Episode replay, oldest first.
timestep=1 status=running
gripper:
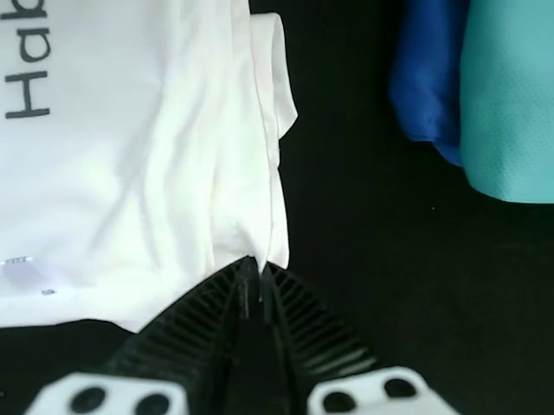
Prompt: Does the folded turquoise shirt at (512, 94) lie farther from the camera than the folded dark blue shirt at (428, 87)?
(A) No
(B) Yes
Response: (A) No

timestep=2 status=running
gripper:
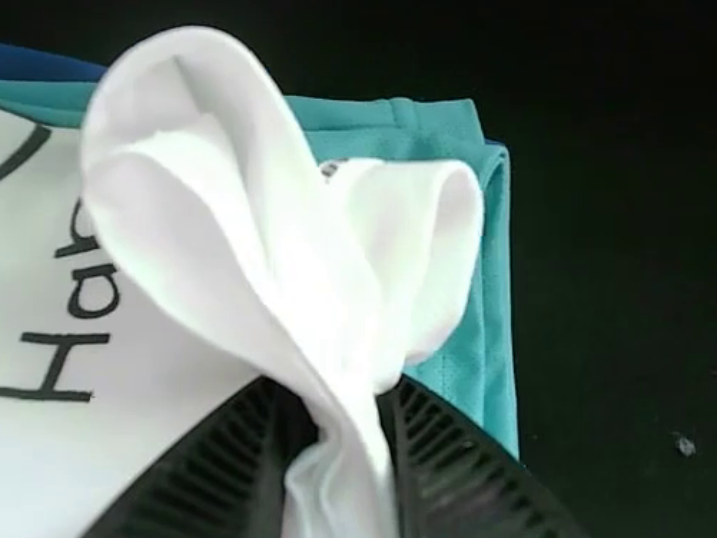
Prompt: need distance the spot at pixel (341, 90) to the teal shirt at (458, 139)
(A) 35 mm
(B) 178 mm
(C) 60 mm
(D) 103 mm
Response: (C) 60 mm

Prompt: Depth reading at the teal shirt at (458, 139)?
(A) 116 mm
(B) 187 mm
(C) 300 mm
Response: (B) 187 mm

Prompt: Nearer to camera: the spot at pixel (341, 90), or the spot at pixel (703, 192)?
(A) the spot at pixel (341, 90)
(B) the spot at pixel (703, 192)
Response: (A) the spot at pixel (341, 90)

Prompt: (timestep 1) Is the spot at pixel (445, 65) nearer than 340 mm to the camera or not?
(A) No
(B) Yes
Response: (B) Yes

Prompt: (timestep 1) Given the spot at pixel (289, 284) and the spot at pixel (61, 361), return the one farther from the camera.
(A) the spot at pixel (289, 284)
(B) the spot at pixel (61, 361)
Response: (B) the spot at pixel (61, 361)

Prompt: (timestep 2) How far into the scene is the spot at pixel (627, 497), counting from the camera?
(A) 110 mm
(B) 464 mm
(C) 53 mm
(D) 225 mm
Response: (D) 225 mm

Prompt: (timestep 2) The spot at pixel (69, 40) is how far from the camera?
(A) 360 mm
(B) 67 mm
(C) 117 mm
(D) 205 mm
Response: (D) 205 mm

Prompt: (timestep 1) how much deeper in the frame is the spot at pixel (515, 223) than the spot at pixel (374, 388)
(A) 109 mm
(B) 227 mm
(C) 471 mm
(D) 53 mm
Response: (A) 109 mm

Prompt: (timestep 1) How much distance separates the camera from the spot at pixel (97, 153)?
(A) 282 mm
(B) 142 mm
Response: (B) 142 mm

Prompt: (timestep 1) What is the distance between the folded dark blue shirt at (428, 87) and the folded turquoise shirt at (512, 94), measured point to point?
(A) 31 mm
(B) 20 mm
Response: (A) 31 mm

